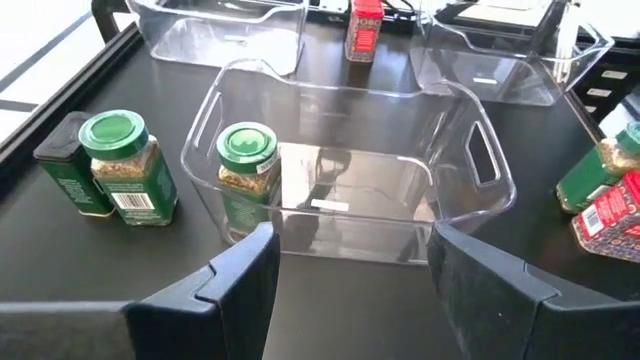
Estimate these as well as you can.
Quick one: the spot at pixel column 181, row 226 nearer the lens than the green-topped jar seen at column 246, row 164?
No.

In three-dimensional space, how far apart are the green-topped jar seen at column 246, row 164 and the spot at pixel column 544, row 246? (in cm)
Roughly 32.1 cm.

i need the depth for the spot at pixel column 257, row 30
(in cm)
It's 45.4 cm away.

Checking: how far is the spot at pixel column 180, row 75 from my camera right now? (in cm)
Around 47.8 cm.

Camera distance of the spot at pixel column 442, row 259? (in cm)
Somewhere near 9.3 cm.

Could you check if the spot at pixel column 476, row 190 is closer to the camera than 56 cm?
Yes.

